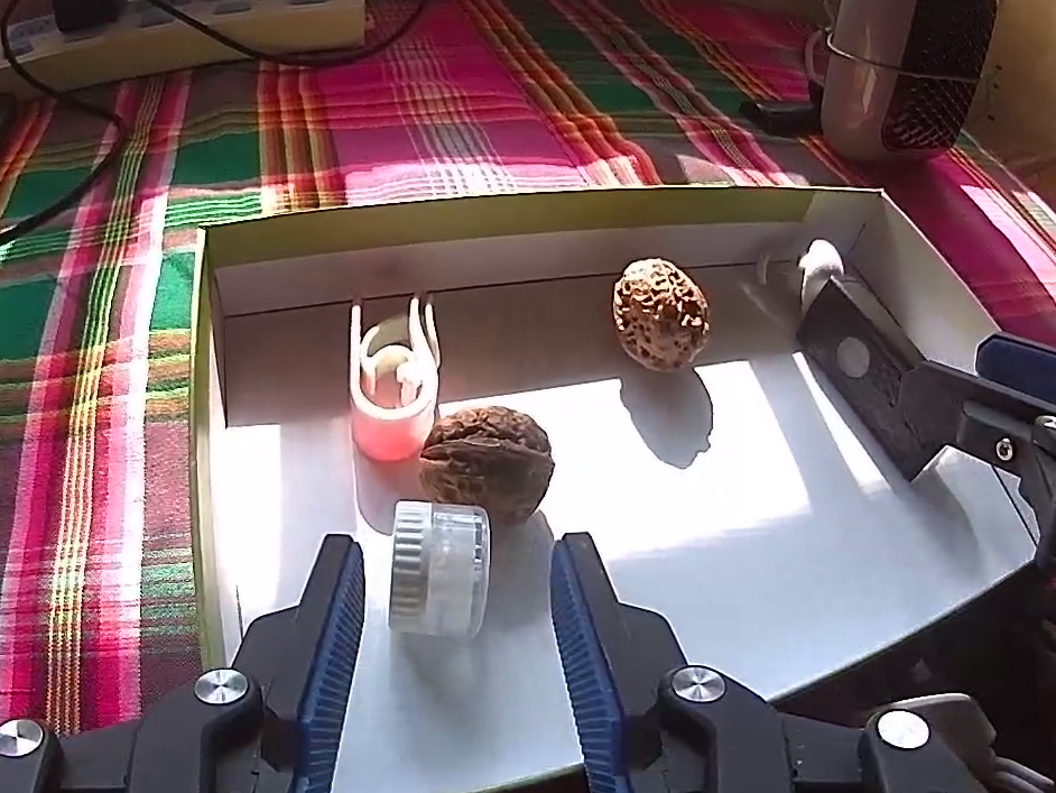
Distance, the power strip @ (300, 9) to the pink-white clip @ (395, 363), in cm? 24.7 centimetres
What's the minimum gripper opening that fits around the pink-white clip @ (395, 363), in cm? 2.2 centimetres
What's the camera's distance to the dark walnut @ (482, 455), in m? 0.149 metres
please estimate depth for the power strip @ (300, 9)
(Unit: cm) 31.8 centimetres
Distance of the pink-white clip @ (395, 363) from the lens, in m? 0.173 metres
